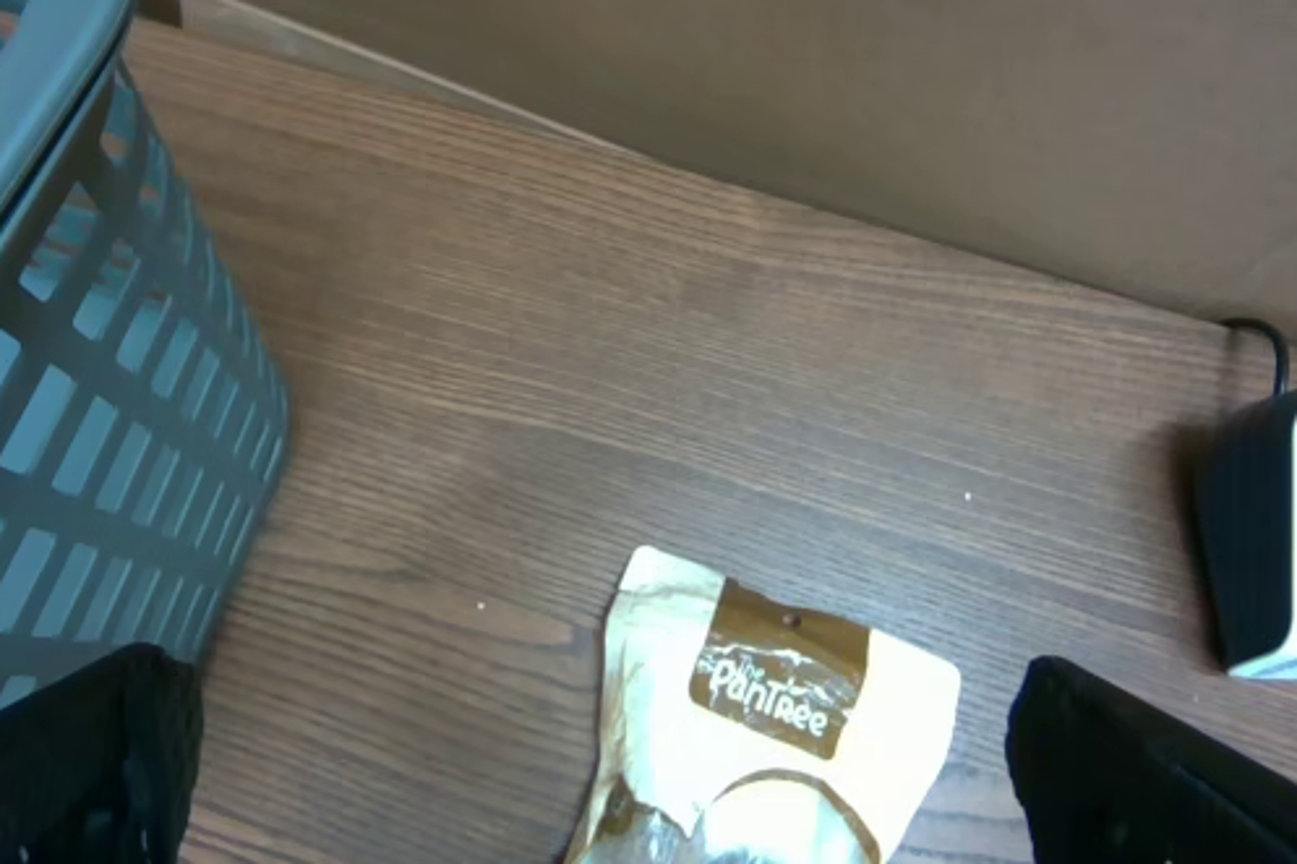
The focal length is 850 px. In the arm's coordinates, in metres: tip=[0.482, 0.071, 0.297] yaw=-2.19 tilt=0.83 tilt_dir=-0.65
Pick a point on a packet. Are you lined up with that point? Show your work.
Packet: at (776, 716)
Spot straight below the gripper: (568, 723)
Gap right in the image: about 0.088 m
Gap up in the image: about 0.002 m
Image right, in the arm's axes = (cos(yaw), sin(yaw)) = (cos(-2.19), sin(-2.19)) = (-0.580, -0.814)
Image up, in the arm's axes = (-sin(yaw), cos(yaw)) = (0.814, -0.580)
Move = gap right * image right + gap up * image up = 0.088 * (-0.580, -0.814) + 0.002 * (0.814, -0.580) = (-0.049, -0.073) m
Goal = tip + move = (0.482, 0.071) + (-0.049, -0.073) = (0.433, -0.002) m
Length of the move = sqrt((-0.049)^2 + (-0.073)^2) = 0.088 m
Lined up (within 0.02 m)? 0.088 >= 0.02, so no
